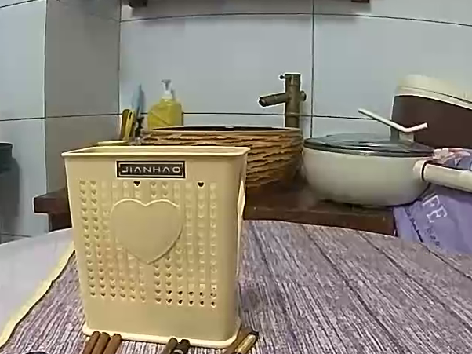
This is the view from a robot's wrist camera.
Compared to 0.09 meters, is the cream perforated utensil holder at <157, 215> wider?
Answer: yes
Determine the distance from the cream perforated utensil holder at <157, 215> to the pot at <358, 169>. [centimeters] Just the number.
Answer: 62.3
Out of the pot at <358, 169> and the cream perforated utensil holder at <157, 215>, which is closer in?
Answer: cream perforated utensil holder
